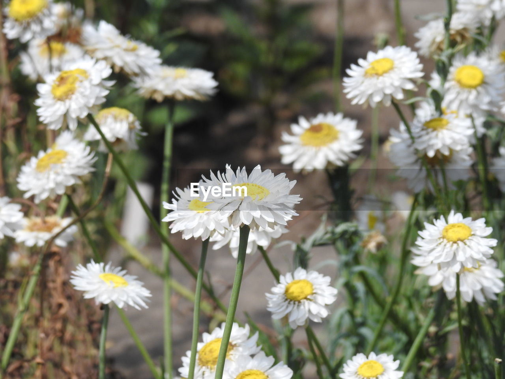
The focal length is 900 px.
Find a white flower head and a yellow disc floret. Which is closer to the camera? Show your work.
White flower head: pixel (257, 198), depth ≈ 25.1 cm
Yellow disc floret: pixel (319, 135), depth ≈ 38.0 cm
Comparison: 25.1 < 38.0
Answer: white flower head
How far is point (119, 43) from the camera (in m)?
0.361
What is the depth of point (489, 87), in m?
0.356
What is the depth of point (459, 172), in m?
0.345
